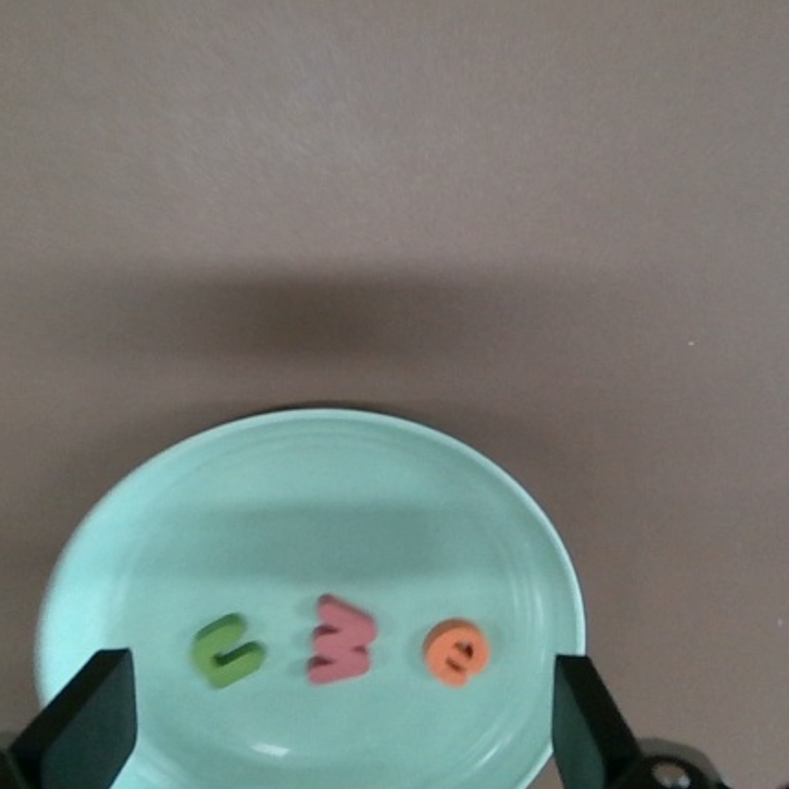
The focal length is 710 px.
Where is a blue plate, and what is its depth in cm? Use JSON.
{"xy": [268, 512], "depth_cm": 26.4}
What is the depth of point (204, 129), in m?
0.236
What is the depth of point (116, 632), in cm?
26.5
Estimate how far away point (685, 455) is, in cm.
28.0
